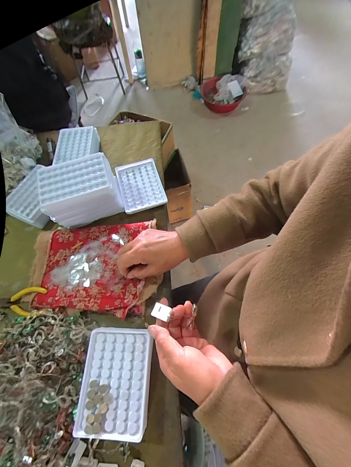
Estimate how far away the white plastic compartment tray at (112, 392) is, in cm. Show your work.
Edge pixels: (118, 328), (108, 440)
True size ≈ 16.8 cm
Size in pixels = √((118 − 108)² + (440 − 328)²) = 112 px
Focal length ≈ 190 px
Depth = focal length × true size / size in pixels = 190 × 16.8 / 112 = 28.5 cm
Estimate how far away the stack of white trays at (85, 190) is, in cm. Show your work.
Edge pixels: (39, 202), (117, 182)
True size ≈ 16.0 cm
Size in pixels = √((117 − 39)² + (202 − 182)²) = 81 px
Depth = focal length × true size / size in pixels = 190 × 16.0 / 81 = 37.5 cm
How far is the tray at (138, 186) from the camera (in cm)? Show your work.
Edge pixels: (134, 163), (146, 210)
True size ≈ 11.2 cm
Size in pixels = √((146 − 134)² + (210 − 163)²) = 49 px
Depth = focal length × true size / size in pixels = 190 × 11.2 / 49 = 43.4 cm
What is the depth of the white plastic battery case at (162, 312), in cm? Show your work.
Edge pixels: (153, 308), (170, 316)
True size ≈ 2.7 cm
Size in pixels = √((170 − 153)² + (316 − 308)²) = 19 px
Depth = focal length × true size / size in pixels = 190 × 2.7 / 19 = 27.0 cm
